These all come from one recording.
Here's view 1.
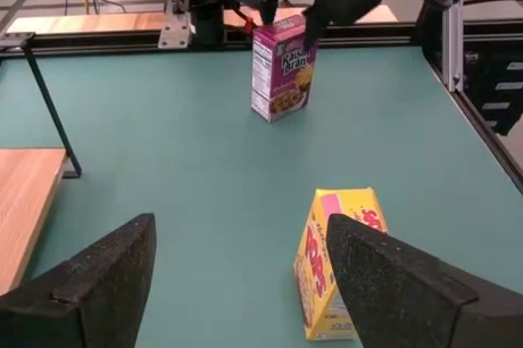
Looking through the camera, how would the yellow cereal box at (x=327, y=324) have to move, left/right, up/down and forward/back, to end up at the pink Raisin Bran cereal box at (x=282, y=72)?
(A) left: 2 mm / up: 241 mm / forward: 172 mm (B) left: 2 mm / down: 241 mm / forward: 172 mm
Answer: (A)
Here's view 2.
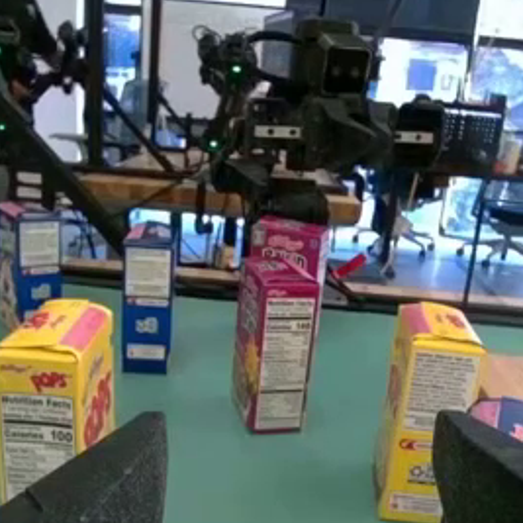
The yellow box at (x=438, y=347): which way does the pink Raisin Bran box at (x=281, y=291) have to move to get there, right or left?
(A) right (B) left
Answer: (A)
